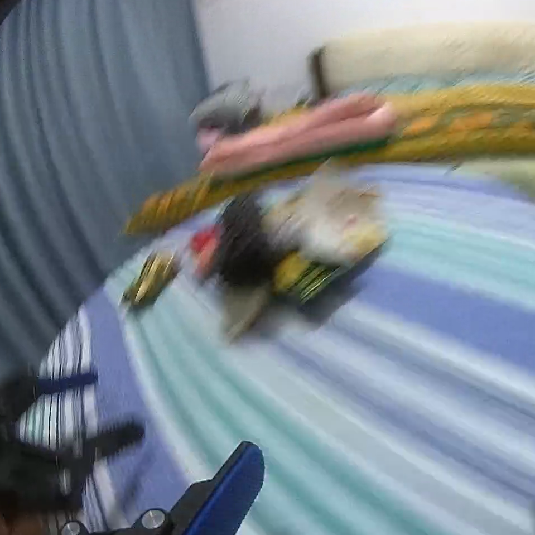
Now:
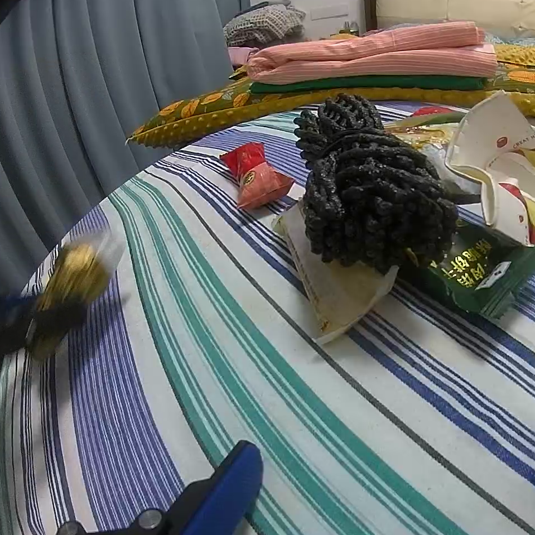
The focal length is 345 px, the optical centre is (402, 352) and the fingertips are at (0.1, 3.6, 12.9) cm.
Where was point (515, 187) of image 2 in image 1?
[351, 221]
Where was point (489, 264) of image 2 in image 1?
[328, 276]
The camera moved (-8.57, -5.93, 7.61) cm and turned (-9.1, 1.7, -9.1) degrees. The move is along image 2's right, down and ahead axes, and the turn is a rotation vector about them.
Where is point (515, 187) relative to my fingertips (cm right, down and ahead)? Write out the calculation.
Match in image 1: (351, 221)
Lens distortion: too large to triangulate
Depth by eye ≈ 15.6 cm
Right of the camera ≈ 5.8 cm
Down from the camera ≈ -8.5 cm
Offset = (right, down, depth) - fingertips = (5.8, -8.5, 15.6) - (0.1, 3.6, 12.9) = (5.7, -12.1, 2.7) cm
Would closing now pinch that exact spot? no
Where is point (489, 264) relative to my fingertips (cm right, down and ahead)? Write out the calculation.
Match in image 1: (328, 276)
Lens distortion: small
Without the rotation = (328, 276) rotated by (9.1, -1.7, 9.1) degrees = (331, 203)
Disparity in x = 331 - 489 = -158 px
Pixels from centre = 331 - 402 = -71 px
Depth = (focal length · move right - pixels from centre · move ahead) / disparity = (345 · (-8.57) - (-71) · 7.61) / (-158) = (-2956.65 - (-540.31)) / (-158) = -2416.34 / (-158) = 15.3 cm
Right of the camera ≈ 4.1 cm
Down from the camera ≈ -4.1 cm
Offset = (right, down, depth) - fingertips = (4.1, -4.1, 15.3) - (0.1, 3.6, 12.9) = (4.0, -7.7, 2.4) cm
Would closing now pinch that exact spot? no
